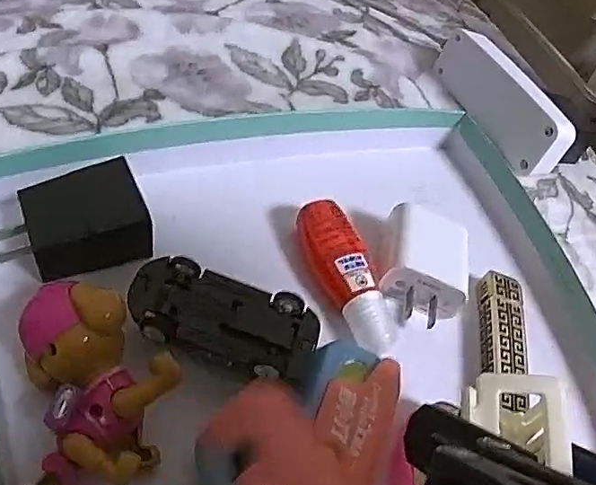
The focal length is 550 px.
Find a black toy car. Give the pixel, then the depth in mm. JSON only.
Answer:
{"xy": [223, 319], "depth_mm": 203}

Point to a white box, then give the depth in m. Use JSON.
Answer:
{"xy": [501, 104], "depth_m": 0.371}

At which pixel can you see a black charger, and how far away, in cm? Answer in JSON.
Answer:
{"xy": [90, 220], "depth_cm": 21.2}

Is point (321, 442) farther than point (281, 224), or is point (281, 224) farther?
point (281, 224)

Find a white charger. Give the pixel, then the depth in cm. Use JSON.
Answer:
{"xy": [425, 256], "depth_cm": 25.2}

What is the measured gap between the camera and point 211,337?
198mm

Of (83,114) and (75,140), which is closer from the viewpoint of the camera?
(75,140)

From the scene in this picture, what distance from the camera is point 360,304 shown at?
0.236m

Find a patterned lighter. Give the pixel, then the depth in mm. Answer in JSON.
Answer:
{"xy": [501, 328], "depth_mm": 256}

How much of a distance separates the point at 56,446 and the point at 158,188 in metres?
0.137

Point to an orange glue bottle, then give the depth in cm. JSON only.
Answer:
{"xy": [331, 256], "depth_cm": 24.6}

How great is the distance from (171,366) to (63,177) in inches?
4.01

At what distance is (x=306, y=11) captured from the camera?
0.424m

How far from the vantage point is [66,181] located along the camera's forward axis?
222mm

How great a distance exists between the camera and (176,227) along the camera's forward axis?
0.255 metres

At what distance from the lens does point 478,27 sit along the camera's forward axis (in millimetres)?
514

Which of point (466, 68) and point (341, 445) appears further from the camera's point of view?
point (466, 68)

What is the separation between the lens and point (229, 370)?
8.55 inches

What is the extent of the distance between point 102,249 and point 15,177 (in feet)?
0.206

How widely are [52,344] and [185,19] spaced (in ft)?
0.883

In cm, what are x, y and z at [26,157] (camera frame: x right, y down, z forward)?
(-12.0, -4.3, 22.8)

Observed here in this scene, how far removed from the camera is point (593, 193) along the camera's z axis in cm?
39.8

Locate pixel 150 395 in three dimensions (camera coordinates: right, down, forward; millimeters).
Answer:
(-50, 52, 177)
